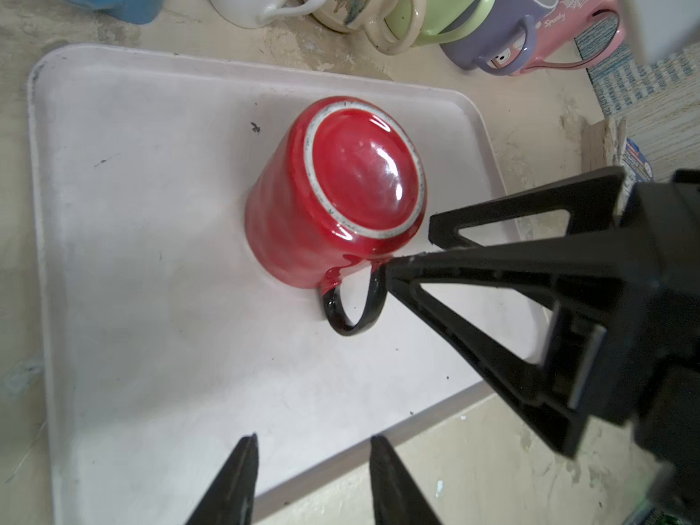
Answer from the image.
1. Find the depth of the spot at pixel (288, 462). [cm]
roughly 18.2 cm
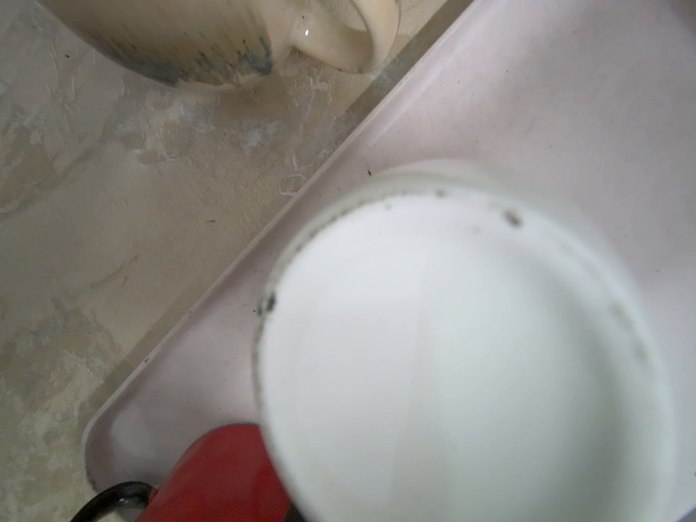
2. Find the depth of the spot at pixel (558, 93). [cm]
roughly 12.4 cm
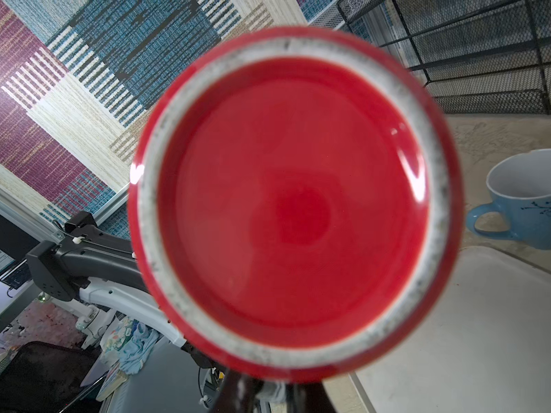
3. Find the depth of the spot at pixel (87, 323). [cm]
roughly 111.0 cm
